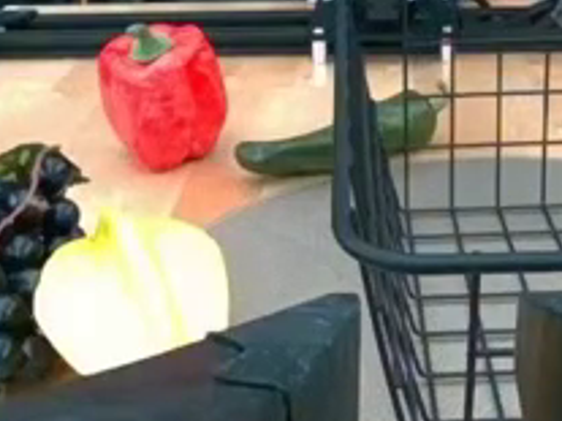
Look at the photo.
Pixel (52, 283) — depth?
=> about 34.6 centimetres
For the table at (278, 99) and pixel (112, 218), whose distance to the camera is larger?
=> the table at (278, 99)
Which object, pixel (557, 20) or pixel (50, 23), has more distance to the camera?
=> pixel (50, 23)
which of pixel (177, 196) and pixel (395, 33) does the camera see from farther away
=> pixel (395, 33)
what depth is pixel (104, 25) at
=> about 79.4 centimetres
